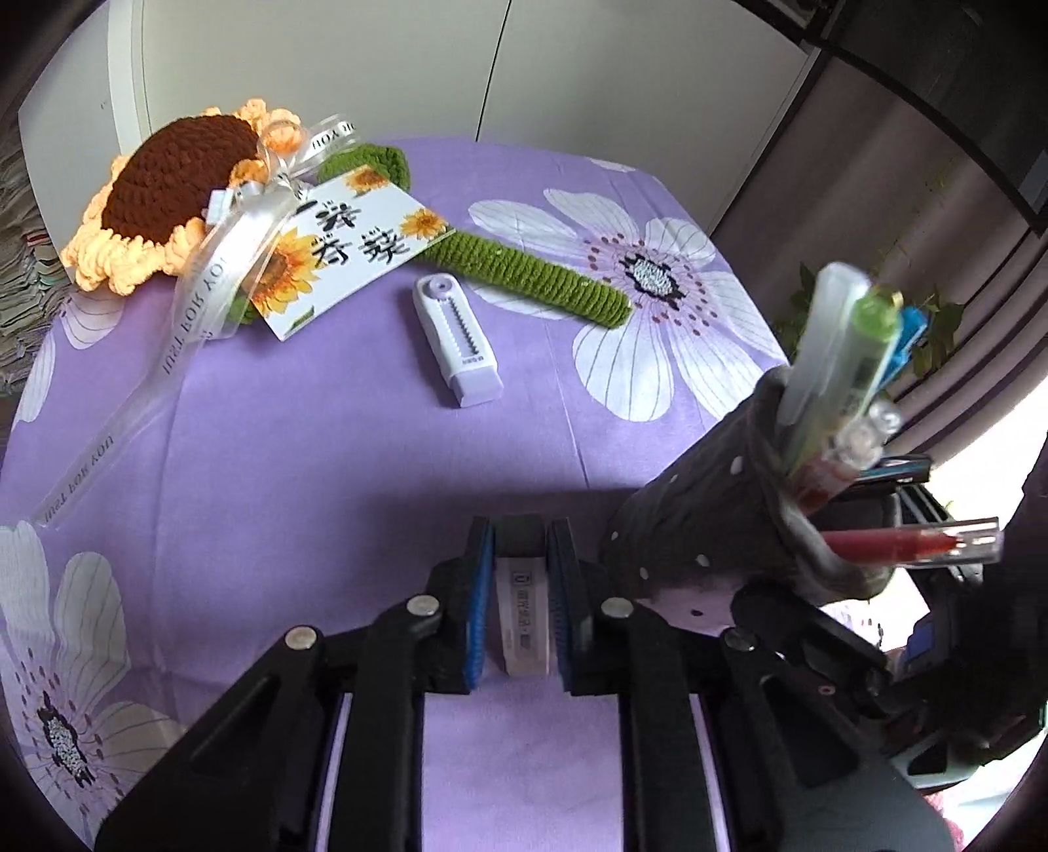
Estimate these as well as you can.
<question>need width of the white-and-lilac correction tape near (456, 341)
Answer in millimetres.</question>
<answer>25mm</answer>
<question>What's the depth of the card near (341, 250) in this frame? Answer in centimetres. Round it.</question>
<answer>18cm</answer>
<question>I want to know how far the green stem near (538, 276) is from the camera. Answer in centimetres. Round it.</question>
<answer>21cm</answer>
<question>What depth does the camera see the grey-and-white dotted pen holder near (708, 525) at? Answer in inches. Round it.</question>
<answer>4in</answer>
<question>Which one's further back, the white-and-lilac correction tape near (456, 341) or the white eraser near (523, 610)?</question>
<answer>the white-and-lilac correction tape</answer>
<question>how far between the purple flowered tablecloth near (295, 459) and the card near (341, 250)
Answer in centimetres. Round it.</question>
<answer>11cm</answer>
